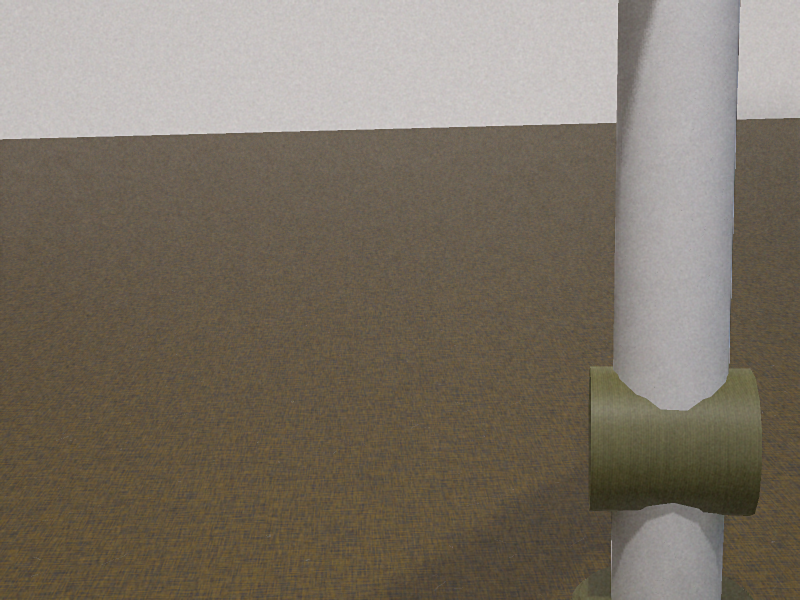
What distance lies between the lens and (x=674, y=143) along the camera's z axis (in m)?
0.52

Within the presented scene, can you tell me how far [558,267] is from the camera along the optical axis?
1651mm

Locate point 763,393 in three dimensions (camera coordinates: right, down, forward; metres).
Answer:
(0.329, 0.085, 1.041)

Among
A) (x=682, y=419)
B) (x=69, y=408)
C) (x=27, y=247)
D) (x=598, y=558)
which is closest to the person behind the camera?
(x=682, y=419)

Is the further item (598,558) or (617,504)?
(598,558)

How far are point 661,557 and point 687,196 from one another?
0.17 meters

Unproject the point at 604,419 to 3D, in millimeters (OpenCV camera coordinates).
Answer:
(97, 56, 544)

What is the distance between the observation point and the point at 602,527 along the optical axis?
76.2 cm

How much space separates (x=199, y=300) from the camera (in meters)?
1.49

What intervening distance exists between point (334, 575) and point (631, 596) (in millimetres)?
204

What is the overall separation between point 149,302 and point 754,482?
1.07m

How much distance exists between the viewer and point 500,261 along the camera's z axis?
5.603 ft

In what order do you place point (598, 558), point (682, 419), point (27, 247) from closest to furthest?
point (682, 419), point (598, 558), point (27, 247)

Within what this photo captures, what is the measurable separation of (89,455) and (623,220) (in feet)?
1.78

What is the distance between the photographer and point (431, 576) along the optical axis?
69.7 centimetres

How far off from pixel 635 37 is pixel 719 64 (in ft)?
0.13

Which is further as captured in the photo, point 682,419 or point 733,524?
point 733,524

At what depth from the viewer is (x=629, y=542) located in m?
0.57

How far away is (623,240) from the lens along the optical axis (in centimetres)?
54.6

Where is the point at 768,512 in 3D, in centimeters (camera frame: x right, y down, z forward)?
(25.0, 14.4, 77.9)

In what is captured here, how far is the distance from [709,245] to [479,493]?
13.69 inches

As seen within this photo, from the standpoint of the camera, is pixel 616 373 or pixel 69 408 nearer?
pixel 616 373

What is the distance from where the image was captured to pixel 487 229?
2.01 meters
